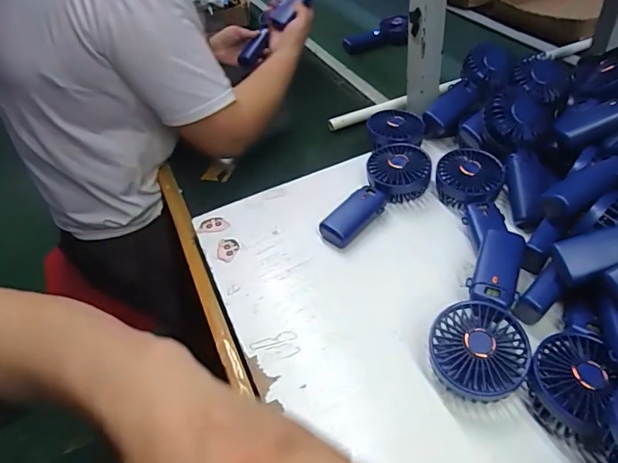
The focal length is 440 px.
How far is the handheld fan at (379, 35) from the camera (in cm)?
108.4
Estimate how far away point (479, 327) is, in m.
0.406
